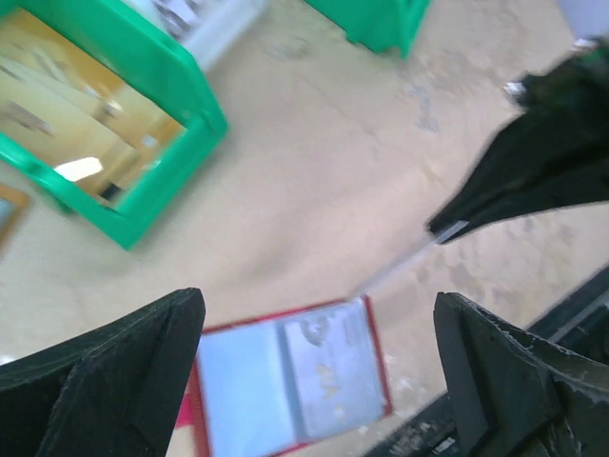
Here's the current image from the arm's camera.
Please report the distance between the lens and the spot at (487,352). In centimeters, please. 9.4 cm
How far is the spot at (47,34) to the spot at (132,259) in centimeters? 17.7 cm
Say whether the spot at (47,34) is located less than 67 cm from the camera that shot this. yes
Where along the depth axis is the spot at (575,343), counting from the camera in centimeters? 43.7 cm
